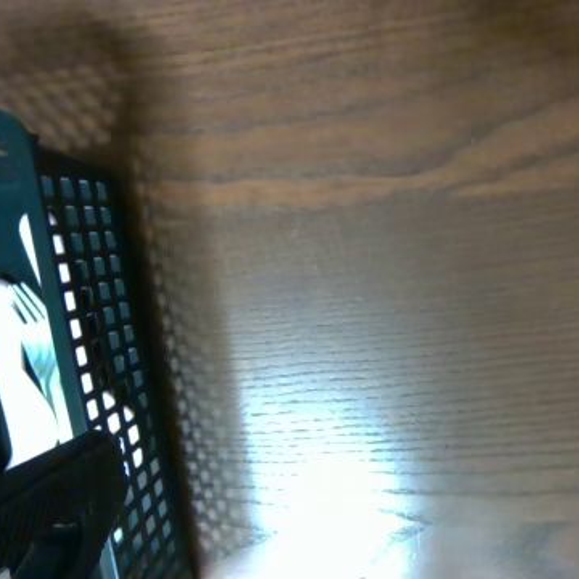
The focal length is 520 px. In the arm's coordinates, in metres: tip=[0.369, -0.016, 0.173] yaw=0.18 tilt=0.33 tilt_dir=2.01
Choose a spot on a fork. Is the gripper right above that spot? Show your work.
Fork: pixel (37, 340)
Where the gripper would land: (395, 315)
Gap right in the picture ≈ -0.198 m
Gap up in the picture ≈ -0.017 m
Picture right, in the arm's axes = (cos(yaw), sin(yaw)) = (cos(0.18), sin(0.18)) = (0.984, 0.179)
Picture up, in the arm's axes = (-sin(yaw), cos(yaw)) = (-0.179, 0.984)
Move = gap right × picture right + gap up × picture up = -0.198 × (0.984, 0.179) + (-0.017) × (-0.179, 0.984) = (-0.192, -0.052) m
Goal = tip + move = (0.369, -0.016) + (-0.192, -0.052) = (0.177, -0.068) m
Distance to move = √((-0.192)² + (-0.052)²) = 0.199 m
Lined up (within 0.02 m)? 0.199 ≥ 0.02, so no
